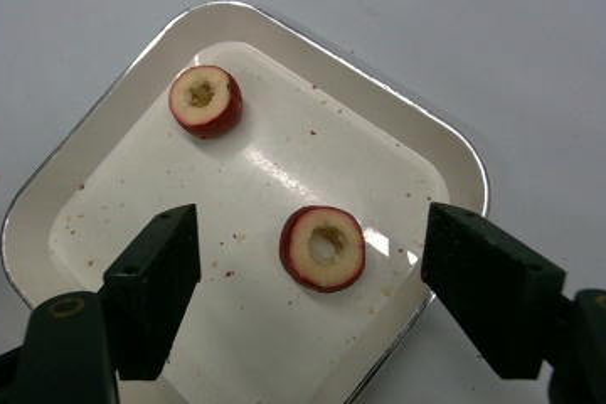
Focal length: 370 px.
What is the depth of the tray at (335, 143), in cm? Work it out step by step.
True size ≈ 15.0 cm
Edges: (90, 111), (393, 345)
Size in pixels = √((393 − 90)² + (345 − 111)²) = 383 px
Distance = focal length × true size / size in pixels = 370 × 15.0 / 383 = 14.5 cm
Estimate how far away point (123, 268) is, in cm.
6.7
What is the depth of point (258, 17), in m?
0.153
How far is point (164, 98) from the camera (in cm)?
17.1
